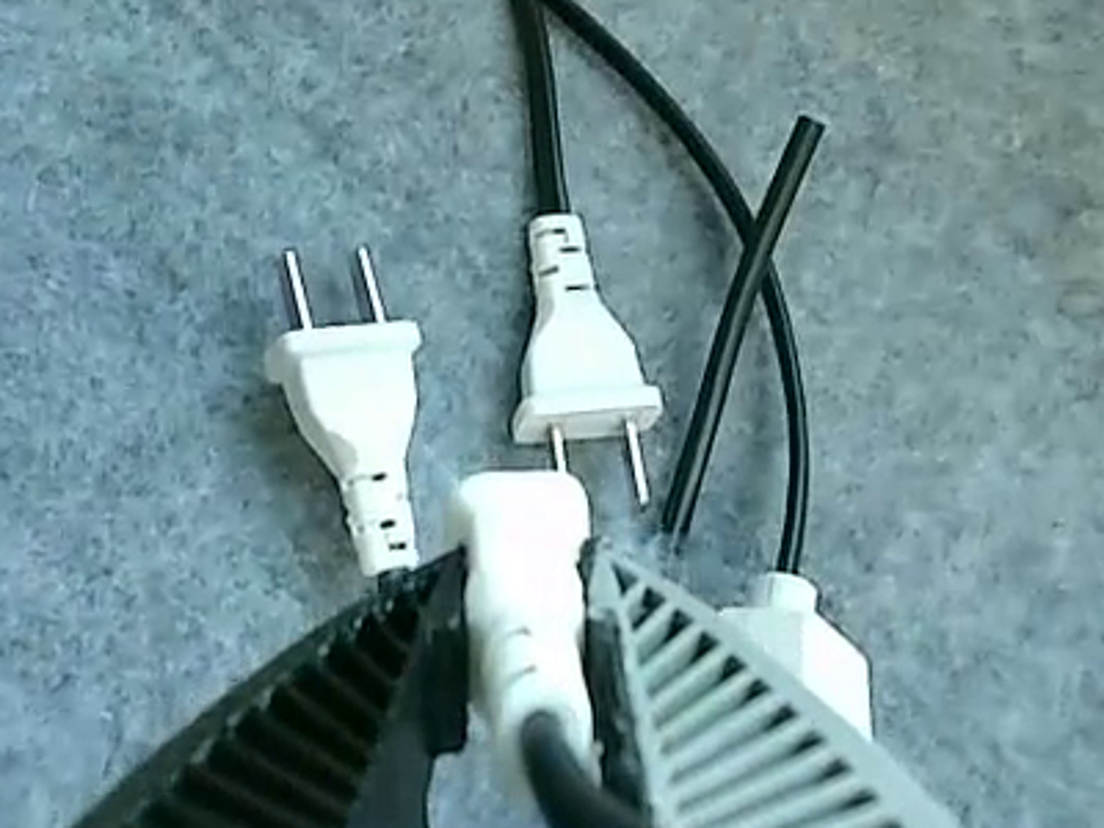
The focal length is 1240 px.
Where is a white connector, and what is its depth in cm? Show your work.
Position in the image: (346, 376)
Edges: (293, 411), (414, 413)
Size in pixels = sqrt((414 - 293)^2 + (413 - 411)^2) = 121 px
Actual size ≈ 1.9 cm
Distance from the camera = focal length * actual size / size in pixels = 1240 * 1.9 / 121 = 19.5 cm
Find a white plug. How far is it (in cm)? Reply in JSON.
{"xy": [520, 525], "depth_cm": 12.9}
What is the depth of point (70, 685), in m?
0.184
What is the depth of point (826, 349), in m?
0.234
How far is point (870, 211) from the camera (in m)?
0.246
